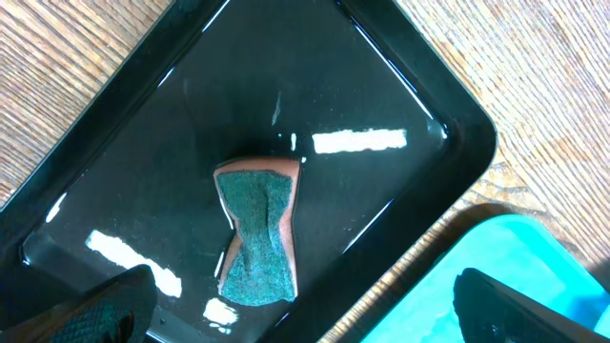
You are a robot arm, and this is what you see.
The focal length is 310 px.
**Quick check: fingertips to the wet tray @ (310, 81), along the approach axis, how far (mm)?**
132 mm

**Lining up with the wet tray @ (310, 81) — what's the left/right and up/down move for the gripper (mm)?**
3 mm right, 38 mm up

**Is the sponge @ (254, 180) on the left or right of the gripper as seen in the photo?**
Left

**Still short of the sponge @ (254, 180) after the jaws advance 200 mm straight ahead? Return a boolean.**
False

